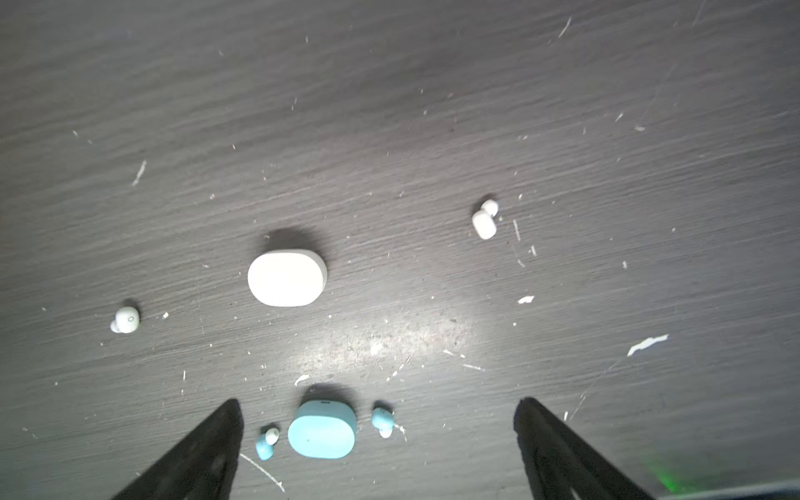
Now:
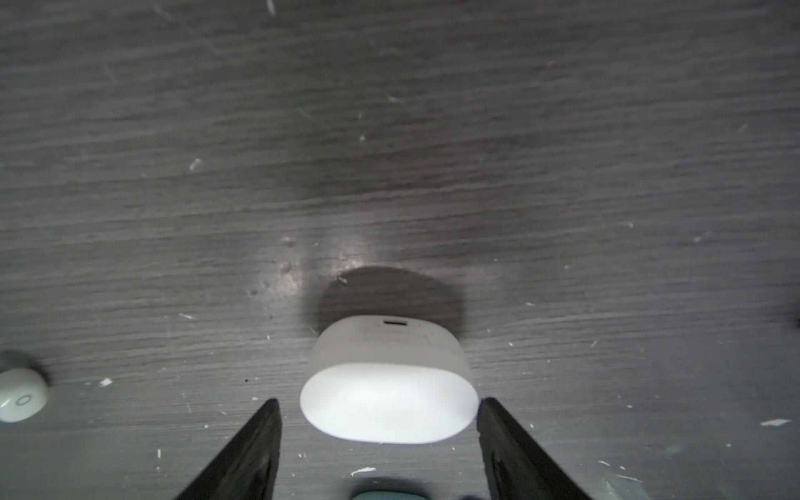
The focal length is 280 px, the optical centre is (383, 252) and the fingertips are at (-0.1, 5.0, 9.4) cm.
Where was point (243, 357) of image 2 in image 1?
[229, 288]
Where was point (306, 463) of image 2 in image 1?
[267, 373]
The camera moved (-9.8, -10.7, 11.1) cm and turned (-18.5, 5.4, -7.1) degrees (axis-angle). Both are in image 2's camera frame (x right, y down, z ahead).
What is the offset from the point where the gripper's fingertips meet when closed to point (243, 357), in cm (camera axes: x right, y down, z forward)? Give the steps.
In image 1: (229, 288)
Lens distortion: small
With the camera's turn undone = (229, 288) rotated by (18.5, -5.4, 7.1) degrees = (191, 173)
Parallax in y = 173 − 357 = -184 px
Pixels from centre = 173 − 252 = -79 px
Depth = (focal length × move down − pixels from centre × move ahead) ÷ parallax = (280 × (-10.7) − (-79) × 11.1) ÷ (-184) = (-2996 − (-876.9)) ÷ (-184) = -2119.1 ÷ (-184) = 11.5 cm
Right of the camera ≈ -5.7 cm
Down from the camera ≈ 4.0 cm
Offset = (right, down, depth) − fingertips = (-5.7, 4.0, 11.5) − (-0.1, 5.0, 9.4) = (-5.6, -1.0, 2.1) cm
Would the fingertips close on that exact spot? no
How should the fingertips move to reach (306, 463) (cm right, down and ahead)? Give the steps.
In image 1: (267, 373)
Lens distortion: small
With the camera's turn undone = (267, 373) rotated by (18.5, -5.4, 7.1) degrees = (236, 263)
Parallax in y = 263 − 463 = -200 px
Pixels from centre = 263 − 252 = 11 px
Depth = (focal length × move down − pixels from centre × move ahead) ÷ parallax = (280 × (-10.7) − 11 × 11.1) ÷ (-200) = (-2996 − 122.1) ÷ (-200) = -3118.1 ÷ (-200) = 15.6 cm
Right of the camera ≈ -4.2 cm
Down from the camera ≈ 11.0 cm
Offset = (right, down, depth) − fingertips = (-4.2, 11.0, 15.6) − (-0.1, 5.0, 9.4) = (-4.1, 6.0, 6.2) cm
Would the fingertips close on that exact spot? no
